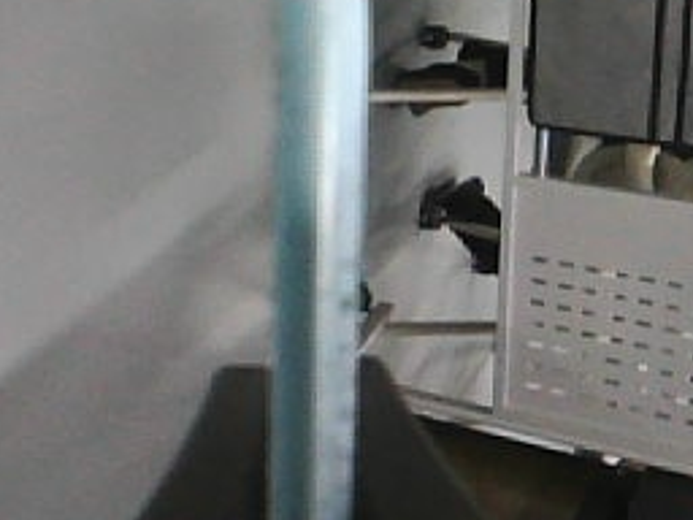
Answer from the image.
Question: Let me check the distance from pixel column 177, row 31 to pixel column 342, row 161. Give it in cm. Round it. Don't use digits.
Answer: one hundred seventy centimetres

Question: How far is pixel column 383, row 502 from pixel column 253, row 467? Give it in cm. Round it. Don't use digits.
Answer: one centimetre

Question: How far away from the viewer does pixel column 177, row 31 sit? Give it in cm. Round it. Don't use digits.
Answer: one hundred seventy-five centimetres

